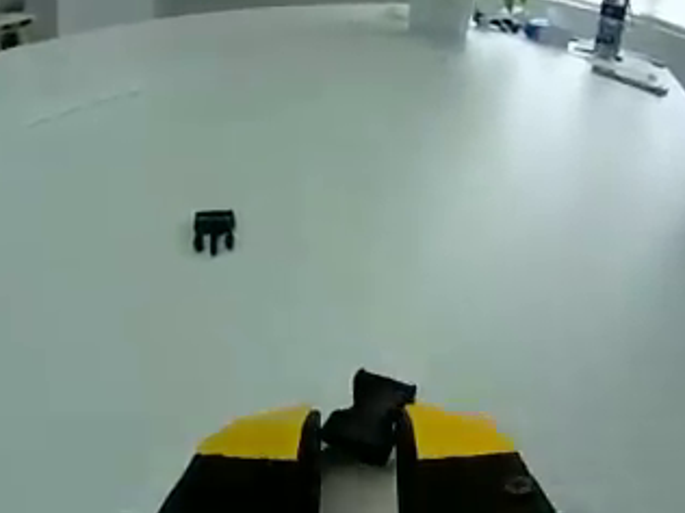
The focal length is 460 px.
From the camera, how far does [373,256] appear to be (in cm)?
20.5

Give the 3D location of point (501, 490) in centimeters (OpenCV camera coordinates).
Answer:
(2.7, 4.2, 7.0)

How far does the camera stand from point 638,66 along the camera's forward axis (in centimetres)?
96.4

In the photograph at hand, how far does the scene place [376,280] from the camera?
0.19 meters

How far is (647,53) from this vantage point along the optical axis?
1684mm

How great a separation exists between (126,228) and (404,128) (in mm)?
225

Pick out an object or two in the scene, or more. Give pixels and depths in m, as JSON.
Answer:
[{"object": "white table", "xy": [20, 304], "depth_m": 0.154}, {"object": "bottle", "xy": [612, 18], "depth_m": 0.942}]

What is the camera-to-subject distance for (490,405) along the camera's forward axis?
0.463ft

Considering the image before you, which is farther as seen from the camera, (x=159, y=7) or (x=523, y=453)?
(x=159, y=7)

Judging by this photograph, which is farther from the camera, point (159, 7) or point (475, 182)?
point (159, 7)

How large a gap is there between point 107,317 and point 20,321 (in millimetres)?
38

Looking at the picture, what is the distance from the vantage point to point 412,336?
0.17 meters

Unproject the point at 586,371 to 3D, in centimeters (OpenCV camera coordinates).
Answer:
(9.1, 4.6, 15.3)

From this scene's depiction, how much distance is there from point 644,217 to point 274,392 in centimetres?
25.9

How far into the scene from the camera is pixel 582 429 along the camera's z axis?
131 millimetres

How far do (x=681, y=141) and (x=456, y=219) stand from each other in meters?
0.41

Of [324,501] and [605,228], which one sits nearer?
[324,501]

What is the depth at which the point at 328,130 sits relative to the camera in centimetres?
32.9
